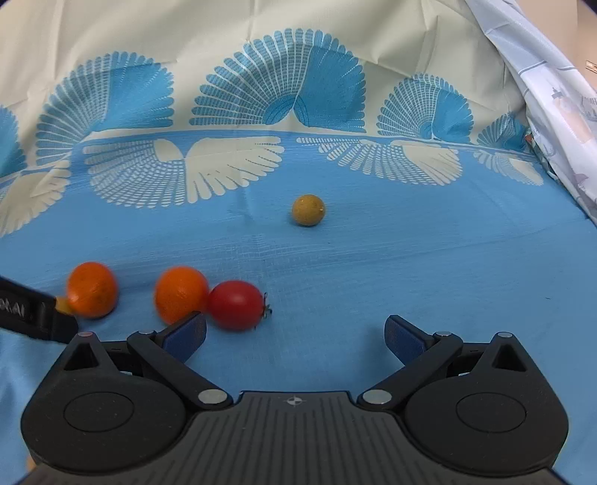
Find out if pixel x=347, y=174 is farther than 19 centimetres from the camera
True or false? true
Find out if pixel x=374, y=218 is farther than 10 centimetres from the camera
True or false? true
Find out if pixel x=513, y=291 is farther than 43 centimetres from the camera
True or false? false
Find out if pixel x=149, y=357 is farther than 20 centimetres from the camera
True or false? false
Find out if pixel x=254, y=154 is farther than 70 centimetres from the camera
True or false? false
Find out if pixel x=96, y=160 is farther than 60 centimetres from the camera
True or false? false
